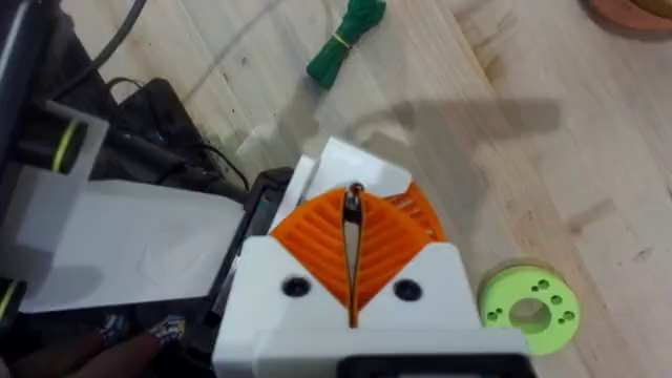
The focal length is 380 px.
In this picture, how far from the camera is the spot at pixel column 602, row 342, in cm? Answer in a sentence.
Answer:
The depth of the spot at pixel column 602, row 342 is 38.0 cm.
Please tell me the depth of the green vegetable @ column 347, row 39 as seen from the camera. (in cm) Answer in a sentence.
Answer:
The depth of the green vegetable @ column 347, row 39 is 37.3 cm.
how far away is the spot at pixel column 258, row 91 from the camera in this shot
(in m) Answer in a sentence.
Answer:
The range from the camera to the spot at pixel column 258, row 91 is 0.411 m.
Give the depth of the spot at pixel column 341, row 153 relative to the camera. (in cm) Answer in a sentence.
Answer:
The estimated depth of the spot at pixel column 341, row 153 from the camera is 21.3 cm.
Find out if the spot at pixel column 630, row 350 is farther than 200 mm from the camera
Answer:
yes
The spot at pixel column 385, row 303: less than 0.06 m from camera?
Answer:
no
